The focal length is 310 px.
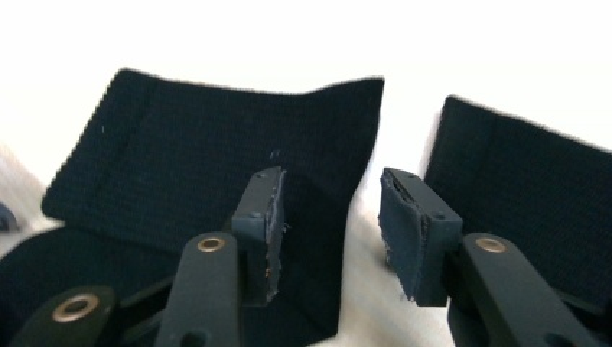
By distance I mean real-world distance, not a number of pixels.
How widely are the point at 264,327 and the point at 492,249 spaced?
0.271ft

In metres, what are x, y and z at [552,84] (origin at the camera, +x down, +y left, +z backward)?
(-0.037, -0.104, -0.131)

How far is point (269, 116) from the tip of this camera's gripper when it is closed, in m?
0.039

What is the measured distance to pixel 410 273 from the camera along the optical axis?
0.247 ft

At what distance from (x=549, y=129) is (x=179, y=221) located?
14.5 centimetres

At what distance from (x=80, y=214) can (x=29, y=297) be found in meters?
0.029

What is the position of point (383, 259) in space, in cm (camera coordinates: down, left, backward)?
(3.2, -2.9, -11.8)

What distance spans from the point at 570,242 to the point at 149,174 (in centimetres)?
15.2

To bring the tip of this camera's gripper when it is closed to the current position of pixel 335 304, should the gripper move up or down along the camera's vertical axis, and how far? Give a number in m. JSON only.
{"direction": "down", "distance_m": 0.041}

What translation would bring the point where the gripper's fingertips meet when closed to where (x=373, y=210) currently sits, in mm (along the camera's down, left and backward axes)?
(8, -18, -10)

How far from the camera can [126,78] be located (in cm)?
14.5

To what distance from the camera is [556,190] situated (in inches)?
4.52

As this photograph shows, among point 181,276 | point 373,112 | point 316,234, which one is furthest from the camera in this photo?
point 373,112

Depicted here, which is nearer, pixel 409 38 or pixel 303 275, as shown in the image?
pixel 303 275

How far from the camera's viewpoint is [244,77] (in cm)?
14.8

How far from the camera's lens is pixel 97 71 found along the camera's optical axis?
0.158m

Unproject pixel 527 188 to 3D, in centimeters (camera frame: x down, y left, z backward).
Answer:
(0.6, -8.3, -11.6)

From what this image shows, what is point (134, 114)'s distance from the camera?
0.461 ft

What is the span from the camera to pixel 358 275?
0.384ft

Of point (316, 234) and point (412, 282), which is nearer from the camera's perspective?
point (412, 282)

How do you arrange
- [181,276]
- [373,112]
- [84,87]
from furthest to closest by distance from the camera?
[84,87], [373,112], [181,276]

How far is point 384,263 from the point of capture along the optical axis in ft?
0.385

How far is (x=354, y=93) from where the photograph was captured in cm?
13.5

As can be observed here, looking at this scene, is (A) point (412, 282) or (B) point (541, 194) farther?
(B) point (541, 194)

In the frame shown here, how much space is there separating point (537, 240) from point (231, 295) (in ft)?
0.368

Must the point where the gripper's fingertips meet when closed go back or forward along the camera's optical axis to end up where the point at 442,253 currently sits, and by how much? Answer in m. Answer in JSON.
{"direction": "back", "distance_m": 0.043}

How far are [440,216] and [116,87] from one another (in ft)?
0.484
